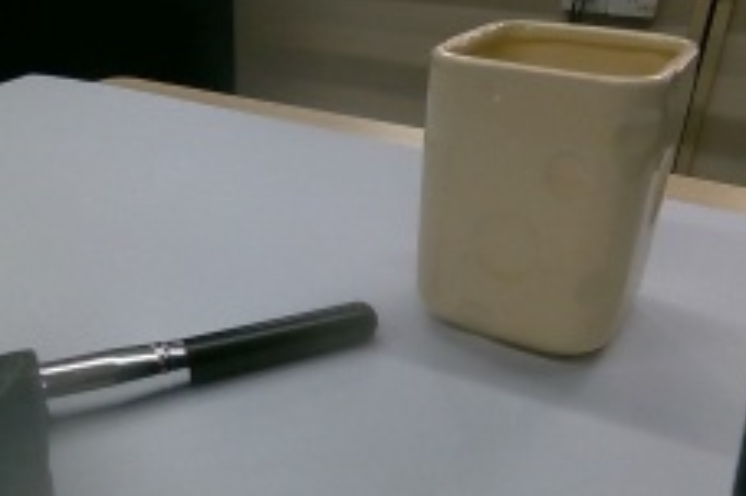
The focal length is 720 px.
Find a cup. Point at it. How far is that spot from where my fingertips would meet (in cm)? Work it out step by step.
Where the fingertips would meet: at (383, 369), depth ≈ 11.2 cm
Cup: at (557, 96), depth ≈ 22.5 cm
Ahead = object depth - fingertip depth = 22.5 - 11.2 = 11.3 cm
Right of the fingertips ≈ 6.4 cm
Down from the fingertips ≈ -7.9 cm
Straight-line distance = √(ahead² + right² + down²) = √(11.3² + 6.4² + (-7.9)²) = 15.2 cm
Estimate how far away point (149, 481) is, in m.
0.227
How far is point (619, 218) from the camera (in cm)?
23.9
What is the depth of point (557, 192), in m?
0.238
